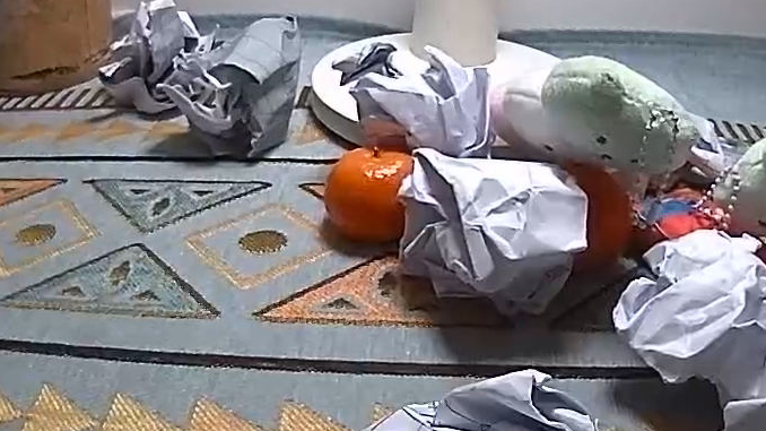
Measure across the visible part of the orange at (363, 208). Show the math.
True size: about 3.7 cm
Endpoints: (359, 244), (372, 146)
Apparent size = sqrt((372 - 359)^2 + (244 - 146)^2) = 99 px
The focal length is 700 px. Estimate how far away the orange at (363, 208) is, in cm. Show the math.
Depth = focal length * true size / apparent size = 700 * 3.7 / 99 = 26.2 cm
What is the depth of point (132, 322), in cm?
21.6
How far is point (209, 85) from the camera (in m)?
0.288
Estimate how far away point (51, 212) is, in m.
0.263
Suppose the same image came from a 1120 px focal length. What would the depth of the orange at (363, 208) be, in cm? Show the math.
Depth = focal length * true size / apparent size = 1120 * 3.7 / 99 = 41.9 cm
